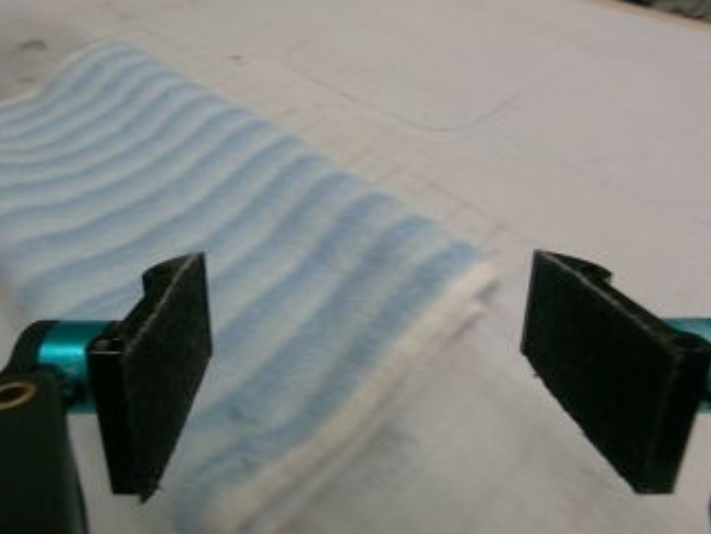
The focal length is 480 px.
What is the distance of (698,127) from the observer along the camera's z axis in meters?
0.267

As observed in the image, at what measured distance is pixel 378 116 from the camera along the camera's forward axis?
27.1cm

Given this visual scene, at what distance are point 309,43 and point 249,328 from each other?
0.241 meters

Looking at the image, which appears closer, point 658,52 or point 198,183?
point 198,183

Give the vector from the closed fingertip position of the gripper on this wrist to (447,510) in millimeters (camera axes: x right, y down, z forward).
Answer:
(26, 61, 23)

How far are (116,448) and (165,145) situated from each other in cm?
19.4

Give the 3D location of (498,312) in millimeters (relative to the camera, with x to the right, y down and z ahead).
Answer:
(52, 17, 182)

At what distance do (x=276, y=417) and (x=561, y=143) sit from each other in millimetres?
200

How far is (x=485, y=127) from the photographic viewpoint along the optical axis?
0.866 feet

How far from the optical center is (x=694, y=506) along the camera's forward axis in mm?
140

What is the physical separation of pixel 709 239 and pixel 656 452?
0.601 feet

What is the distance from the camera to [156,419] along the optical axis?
0.249 ft

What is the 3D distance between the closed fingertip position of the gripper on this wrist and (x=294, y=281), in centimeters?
7.5

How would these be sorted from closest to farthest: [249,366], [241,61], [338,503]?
[338,503] < [249,366] < [241,61]

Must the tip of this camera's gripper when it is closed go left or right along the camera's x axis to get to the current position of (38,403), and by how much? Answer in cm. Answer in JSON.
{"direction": "left", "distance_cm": 3.9}

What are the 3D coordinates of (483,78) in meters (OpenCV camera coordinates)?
(0.077, -0.115, 0.301)

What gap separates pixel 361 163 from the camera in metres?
0.241

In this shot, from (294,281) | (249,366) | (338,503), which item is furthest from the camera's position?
(294,281)

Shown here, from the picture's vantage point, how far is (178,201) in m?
0.211

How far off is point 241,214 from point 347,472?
0.375 feet

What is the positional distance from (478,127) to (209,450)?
209 mm

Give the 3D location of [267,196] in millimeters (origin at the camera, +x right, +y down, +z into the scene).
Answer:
(-38, -30, 207)

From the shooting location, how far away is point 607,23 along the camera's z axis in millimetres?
356

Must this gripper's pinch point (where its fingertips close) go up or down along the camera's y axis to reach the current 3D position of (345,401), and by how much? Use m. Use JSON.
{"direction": "down", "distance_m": 0.037}

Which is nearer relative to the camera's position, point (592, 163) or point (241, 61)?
point (592, 163)

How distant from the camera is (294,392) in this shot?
0.518 ft

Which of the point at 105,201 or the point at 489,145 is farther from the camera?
the point at 489,145
